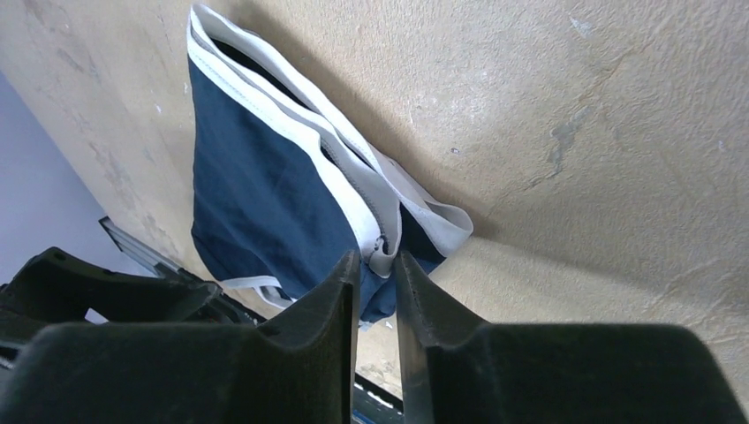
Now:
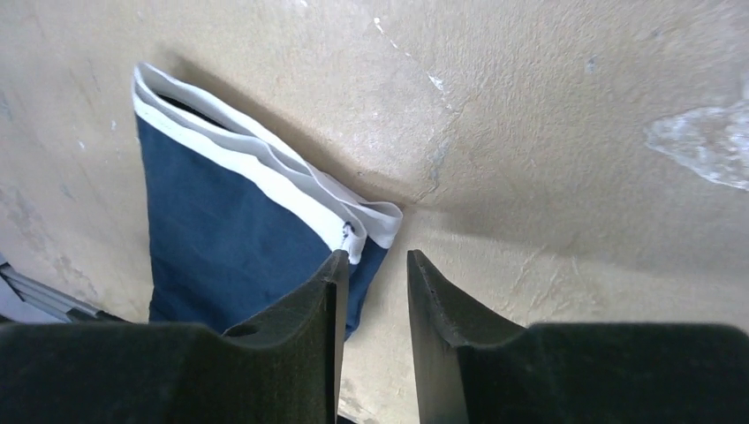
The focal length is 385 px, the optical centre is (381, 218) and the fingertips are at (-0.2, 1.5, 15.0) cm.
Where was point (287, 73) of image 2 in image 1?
[372, 22]
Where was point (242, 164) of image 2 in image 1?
[299, 134]
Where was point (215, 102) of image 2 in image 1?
[275, 57]
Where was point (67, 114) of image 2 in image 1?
[145, 77]
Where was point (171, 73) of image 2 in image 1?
[235, 21]
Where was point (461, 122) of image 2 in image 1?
[610, 85]
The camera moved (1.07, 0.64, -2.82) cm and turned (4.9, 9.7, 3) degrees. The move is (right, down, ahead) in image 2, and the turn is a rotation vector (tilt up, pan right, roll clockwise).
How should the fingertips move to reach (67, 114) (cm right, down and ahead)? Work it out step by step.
In image 1: (145, 77)
Lens distortion: small
Without the rotation = (145, 77) rotated by (-4.9, -9.7, -3) degrees = (45, 113)
Shift in x = 45 - 67 = -22 px
Pixels from centre = 45 - 381 = -336 px
Depth = (focal length * move right - pixels from centre * move ahead) / shift = (385 * 1.07 - (-336) * (-2.82)) / (-22) = (411.95 - 947.52) / (-22) = -535.57 / (-22) = 24.3 cm
Right of the camera: about -20.1 cm
Down from the camera: about -6.7 cm
Offset = (right, down, depth) - fingertips = (-20.1, -6.7, 24.3) - (-0.2, 1.5, 15.0) = (-19.9, -8.2, 9.3) cm
Would closing now pinch that exact spot? no
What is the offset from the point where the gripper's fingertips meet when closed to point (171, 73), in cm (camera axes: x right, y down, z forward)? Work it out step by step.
In image 1: (235, 21)
Lens distortion: small, but there's too little parallax to triangulate reliably
Depth by eye: about 18.4 cm
Right of the camera: about -10.2 cm
Down from the camera: about -7.0 cm
Offset = (right, down, depth) - fingertips = (-10.2, -7.0, 18.4) - (-0.2, 1.5, 15.0) = (-10.0, -8.5, 3.4) cm
Would closing now pinch that exact spot? no
